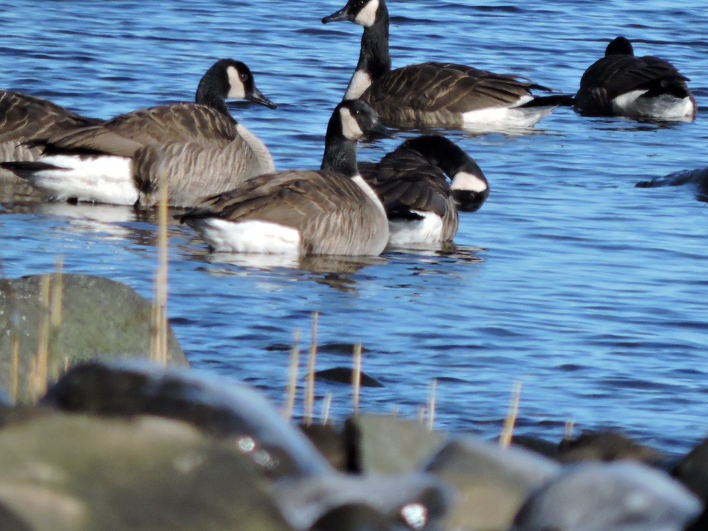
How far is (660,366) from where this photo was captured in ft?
50.7

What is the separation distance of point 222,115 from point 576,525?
58.6ft

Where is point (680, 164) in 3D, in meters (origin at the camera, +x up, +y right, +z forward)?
(1.06, 3.45, 29.42)

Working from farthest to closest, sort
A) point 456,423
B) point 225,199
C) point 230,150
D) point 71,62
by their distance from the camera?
1. point 71,62
2. point 230,150
3. point 225,199
4. point 456,423

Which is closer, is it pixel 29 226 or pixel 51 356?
pixel 51 356

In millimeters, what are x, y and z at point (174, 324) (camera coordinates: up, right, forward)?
(-342, -1034, 16094)

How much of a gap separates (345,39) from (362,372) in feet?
103

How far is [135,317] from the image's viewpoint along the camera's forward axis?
11.6 metres

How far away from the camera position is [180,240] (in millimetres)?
21234

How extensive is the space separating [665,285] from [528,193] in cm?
660

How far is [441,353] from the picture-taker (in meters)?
15.6

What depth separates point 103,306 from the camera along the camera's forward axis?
11562 millimetres

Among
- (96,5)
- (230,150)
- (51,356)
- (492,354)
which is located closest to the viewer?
(51,356)

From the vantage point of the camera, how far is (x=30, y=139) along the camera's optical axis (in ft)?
78.5

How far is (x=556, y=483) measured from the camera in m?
6.93

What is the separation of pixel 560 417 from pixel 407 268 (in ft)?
23.7

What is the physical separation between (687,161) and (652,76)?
20.7 ft

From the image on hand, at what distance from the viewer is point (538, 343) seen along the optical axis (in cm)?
1609

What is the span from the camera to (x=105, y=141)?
2327cm

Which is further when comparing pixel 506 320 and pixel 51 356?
pixel 506 320

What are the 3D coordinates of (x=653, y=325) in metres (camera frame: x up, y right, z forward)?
(-0.37, 1.84, 17.16)

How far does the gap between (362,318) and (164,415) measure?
10007mm

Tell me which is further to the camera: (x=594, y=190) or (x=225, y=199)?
(x=594, y=190)
